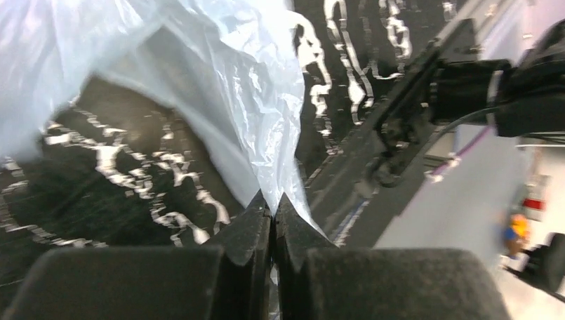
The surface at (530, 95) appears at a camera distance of 23.3 centimetres.
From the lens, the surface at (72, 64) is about 13.0 centimetres away.
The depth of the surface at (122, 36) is 14.0 centimetres.
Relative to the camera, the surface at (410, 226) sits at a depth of 35.1 centimetres.
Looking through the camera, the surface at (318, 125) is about 23.1 centimetres away.
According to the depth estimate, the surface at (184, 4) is 15.2 centimetres from the camera.
